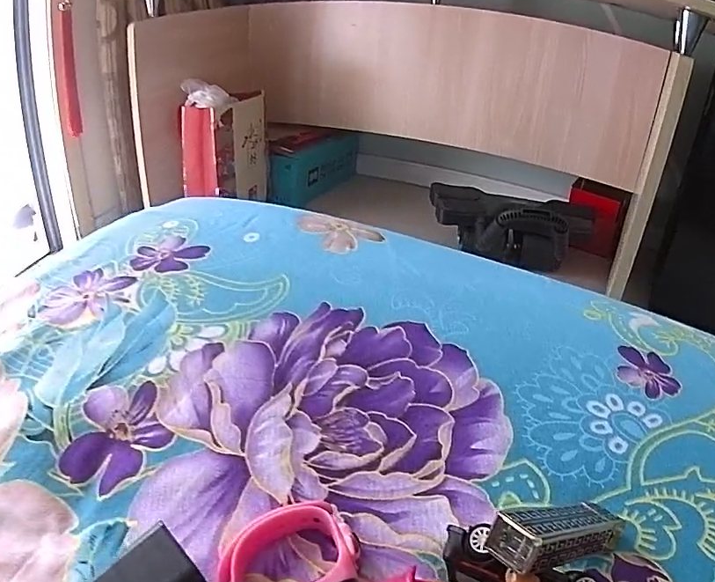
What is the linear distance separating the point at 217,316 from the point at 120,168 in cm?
128.5

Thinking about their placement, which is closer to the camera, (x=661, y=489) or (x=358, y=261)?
(x=661, y=489)

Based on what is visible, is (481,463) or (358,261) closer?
(481,463)

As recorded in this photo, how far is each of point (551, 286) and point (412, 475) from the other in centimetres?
21.1

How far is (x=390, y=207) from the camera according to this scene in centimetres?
158.0

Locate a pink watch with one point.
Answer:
(290, 575)

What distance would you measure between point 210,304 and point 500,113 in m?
1.174

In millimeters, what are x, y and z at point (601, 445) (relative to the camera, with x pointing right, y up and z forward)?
(126, -77, 251)

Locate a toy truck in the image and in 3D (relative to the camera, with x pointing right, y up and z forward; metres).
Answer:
[554, 535], at (0.067, -0.082, 0.162)

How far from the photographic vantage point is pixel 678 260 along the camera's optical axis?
1089mm

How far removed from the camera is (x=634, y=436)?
255mm

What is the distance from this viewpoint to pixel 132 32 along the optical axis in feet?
3.900

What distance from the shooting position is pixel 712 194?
99.1 centimetres

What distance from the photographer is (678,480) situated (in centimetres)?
22.9

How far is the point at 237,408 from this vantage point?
27.9 cm

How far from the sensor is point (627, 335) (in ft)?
1.074

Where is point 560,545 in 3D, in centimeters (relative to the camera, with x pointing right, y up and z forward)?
(7.0, -8.7, 16.3)

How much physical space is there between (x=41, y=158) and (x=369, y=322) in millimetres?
1437

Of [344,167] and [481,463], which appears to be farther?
[344,167]
